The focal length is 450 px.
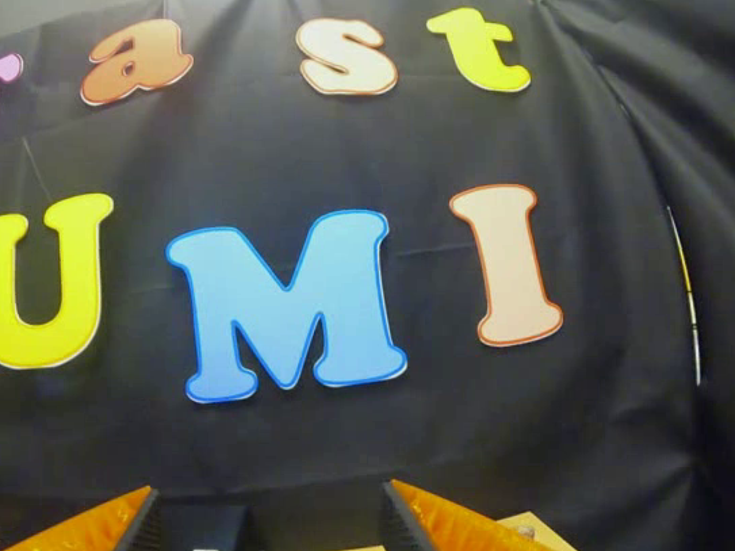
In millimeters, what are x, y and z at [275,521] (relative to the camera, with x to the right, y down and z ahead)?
(-132, 466, 607)

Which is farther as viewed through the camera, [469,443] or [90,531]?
[469,443]

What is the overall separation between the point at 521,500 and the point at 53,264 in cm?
98.1

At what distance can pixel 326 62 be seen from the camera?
768 mm

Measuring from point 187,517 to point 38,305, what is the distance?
47.2 centimetres

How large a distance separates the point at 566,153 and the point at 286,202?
58.5 centimetres

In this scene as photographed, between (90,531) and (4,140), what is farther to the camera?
(4,140)

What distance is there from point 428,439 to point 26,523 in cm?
78.7

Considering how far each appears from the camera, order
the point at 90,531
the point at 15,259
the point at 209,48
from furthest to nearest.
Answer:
1. the point at 209,48
2. the point at 15,259
3. the point at 90,531

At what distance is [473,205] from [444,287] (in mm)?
176

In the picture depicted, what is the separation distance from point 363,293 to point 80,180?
54.3 centimetres

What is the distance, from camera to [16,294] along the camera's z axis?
571 mm

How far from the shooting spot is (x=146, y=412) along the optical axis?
594mm

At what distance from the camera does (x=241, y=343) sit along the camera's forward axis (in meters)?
0.646

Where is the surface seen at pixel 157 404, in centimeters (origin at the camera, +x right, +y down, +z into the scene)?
(-32.5, 23.1, 59.9)

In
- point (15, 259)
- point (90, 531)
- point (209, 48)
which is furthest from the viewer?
point (209, 48)

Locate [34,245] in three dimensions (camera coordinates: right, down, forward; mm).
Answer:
(-568, -74, 593)

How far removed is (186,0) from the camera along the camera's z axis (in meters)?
0.756

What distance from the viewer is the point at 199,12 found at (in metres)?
0.753

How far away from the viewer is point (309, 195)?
0.698 meters

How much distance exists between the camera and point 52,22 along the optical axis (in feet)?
2.185

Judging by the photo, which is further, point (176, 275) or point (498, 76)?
point (498, 76)

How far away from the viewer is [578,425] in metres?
0.722
